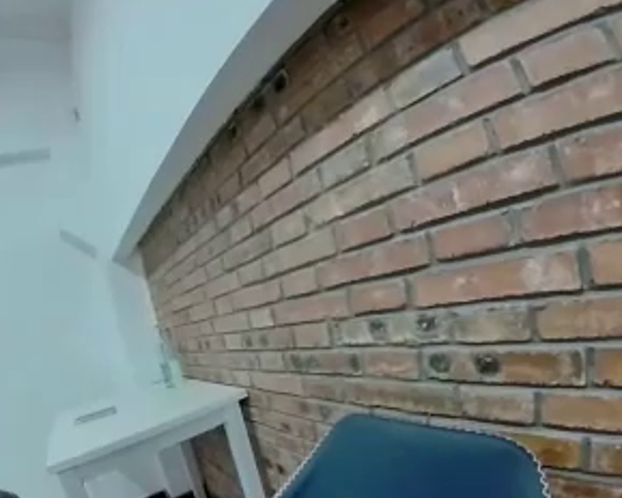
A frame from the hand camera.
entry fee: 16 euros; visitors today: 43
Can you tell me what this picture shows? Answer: It shows a tilted view of a room with an exposed brick wall, a white table with a bottle on it, and the top of a blue chair with pale edging.
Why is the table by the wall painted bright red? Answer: The table by the wall is actually white, not red.
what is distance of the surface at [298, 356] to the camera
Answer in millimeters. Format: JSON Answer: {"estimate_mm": 708}
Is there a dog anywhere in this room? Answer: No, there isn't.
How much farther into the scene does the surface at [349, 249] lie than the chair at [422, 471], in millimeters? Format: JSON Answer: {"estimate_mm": 277}
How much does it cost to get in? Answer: The entry fee is 16 euros.
